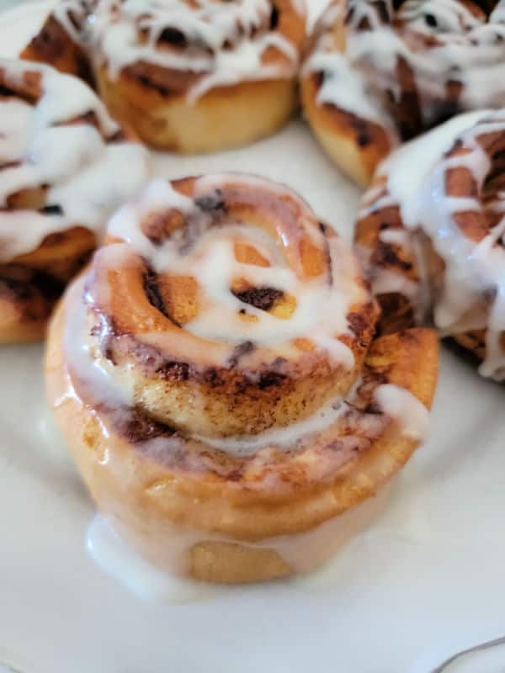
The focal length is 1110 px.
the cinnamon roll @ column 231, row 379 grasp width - 8.0 centimetres
